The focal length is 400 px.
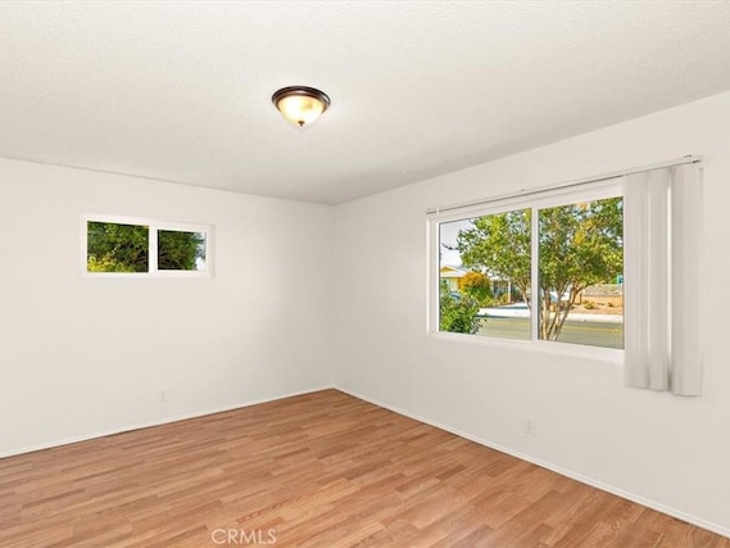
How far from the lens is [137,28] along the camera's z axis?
5.40 ft

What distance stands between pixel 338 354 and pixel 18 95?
4130mm

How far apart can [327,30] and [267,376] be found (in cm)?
404

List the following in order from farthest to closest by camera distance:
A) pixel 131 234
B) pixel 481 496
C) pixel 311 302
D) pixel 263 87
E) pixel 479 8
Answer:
1. pixel 311 302
2. pixel 131 234
3. pixel 481 496
4. pixel 263 87
5. pixel 479 8

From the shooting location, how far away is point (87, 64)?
1.91 metres

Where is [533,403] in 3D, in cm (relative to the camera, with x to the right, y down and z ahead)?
(132, 102, 324)

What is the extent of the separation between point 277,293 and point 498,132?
3.15 meters

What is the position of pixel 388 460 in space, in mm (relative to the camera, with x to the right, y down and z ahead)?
(180, 1488, 3243)

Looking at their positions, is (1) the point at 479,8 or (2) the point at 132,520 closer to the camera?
(1) the point at 479,8

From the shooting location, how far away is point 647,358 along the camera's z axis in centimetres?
259

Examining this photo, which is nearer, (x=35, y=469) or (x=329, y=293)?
(x=35, y=469)

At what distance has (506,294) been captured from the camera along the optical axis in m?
3.60

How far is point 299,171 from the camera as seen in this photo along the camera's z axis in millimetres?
3803

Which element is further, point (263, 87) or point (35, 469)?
point (35, 469)

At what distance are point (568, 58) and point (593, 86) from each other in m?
0.40

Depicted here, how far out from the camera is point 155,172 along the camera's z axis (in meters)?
3.79

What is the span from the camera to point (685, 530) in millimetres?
2359

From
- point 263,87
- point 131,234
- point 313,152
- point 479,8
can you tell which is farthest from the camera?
point 131,234

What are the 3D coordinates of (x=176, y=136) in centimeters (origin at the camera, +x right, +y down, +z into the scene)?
(-136, -99, 287)

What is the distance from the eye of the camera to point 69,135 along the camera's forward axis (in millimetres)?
2808

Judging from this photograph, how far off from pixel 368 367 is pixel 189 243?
251 centimetres

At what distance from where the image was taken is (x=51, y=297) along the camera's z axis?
3.49m

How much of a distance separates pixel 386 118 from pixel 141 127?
65.3 inches
